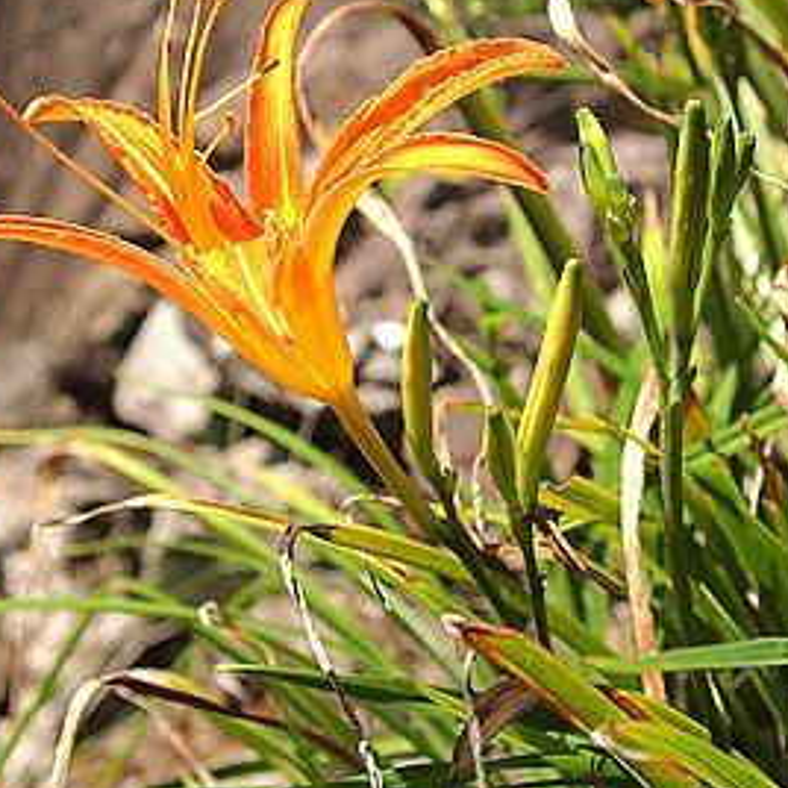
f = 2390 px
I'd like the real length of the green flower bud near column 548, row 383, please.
Roughly 4.0 cm.
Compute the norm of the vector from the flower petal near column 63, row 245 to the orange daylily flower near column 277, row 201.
Roughly 3.6 cm.
